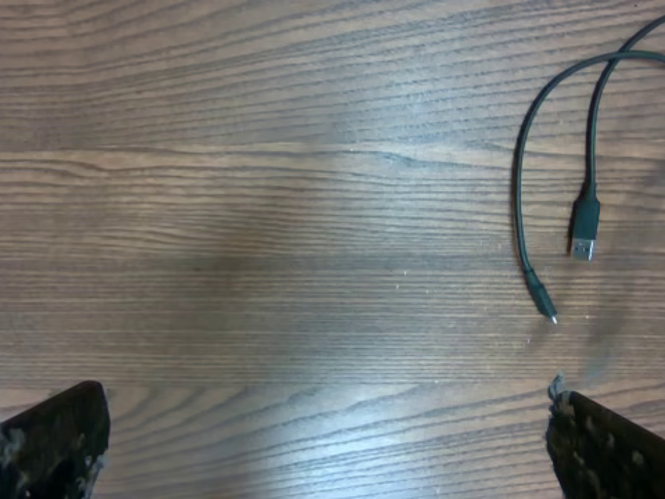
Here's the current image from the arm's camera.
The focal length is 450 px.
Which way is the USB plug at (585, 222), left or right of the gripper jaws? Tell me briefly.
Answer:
Pretty sure it's right.
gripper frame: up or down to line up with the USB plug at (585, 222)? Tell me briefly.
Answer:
Shift down.
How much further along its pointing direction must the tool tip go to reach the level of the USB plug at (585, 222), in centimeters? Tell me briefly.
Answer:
About 20.0 cm, forward only.
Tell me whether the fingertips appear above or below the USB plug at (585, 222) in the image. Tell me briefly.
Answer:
The fingertips appear below the USB plug at (585, 222) in the image.
